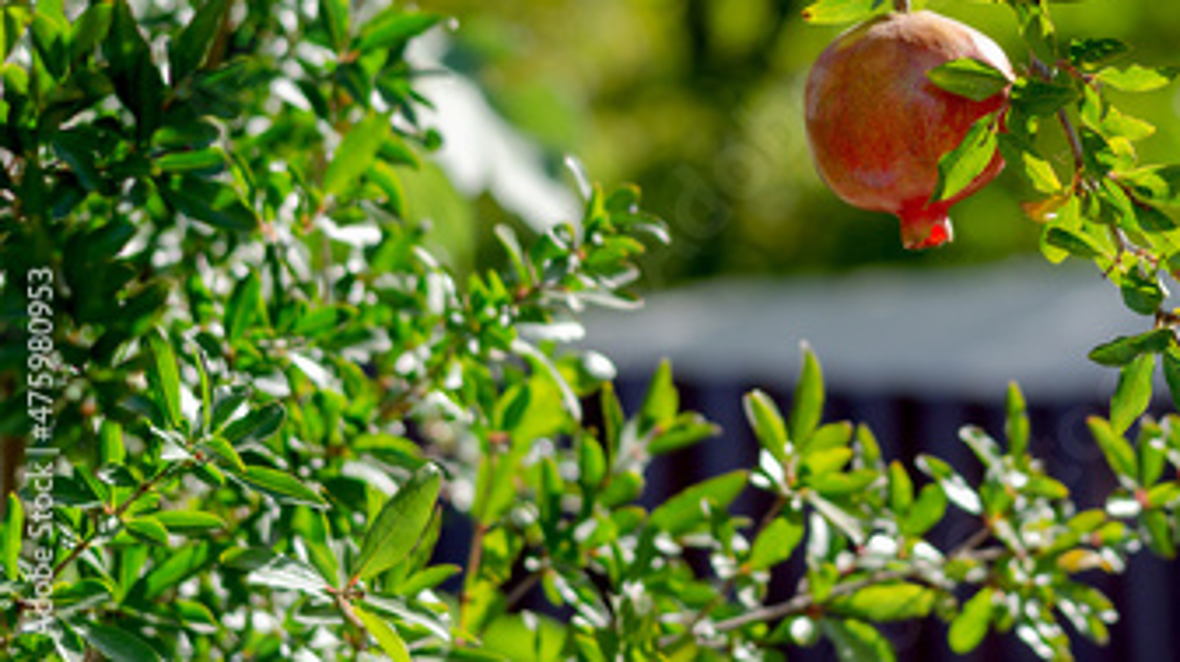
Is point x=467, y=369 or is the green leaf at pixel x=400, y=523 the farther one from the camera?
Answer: point x=467, y=369
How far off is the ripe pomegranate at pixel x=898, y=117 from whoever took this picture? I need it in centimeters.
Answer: 107
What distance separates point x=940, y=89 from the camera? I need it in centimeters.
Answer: 107
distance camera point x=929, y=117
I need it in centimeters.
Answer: 107
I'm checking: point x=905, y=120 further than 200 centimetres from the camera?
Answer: No
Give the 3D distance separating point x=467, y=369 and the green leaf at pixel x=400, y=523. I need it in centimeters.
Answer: 27
